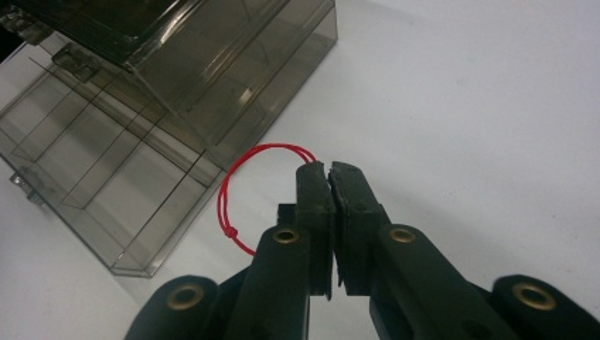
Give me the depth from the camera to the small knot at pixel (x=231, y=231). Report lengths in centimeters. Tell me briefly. I'd estimate 19 cm.
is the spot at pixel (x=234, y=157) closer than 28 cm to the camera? yes
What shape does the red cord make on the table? It makes a rounded loop, partly hidden by the gripper.
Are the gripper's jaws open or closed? Closed, or very nearly.
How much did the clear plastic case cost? Can't tell from the photo.
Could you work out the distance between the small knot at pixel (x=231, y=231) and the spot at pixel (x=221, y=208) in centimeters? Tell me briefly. My estimate is 2 cm.
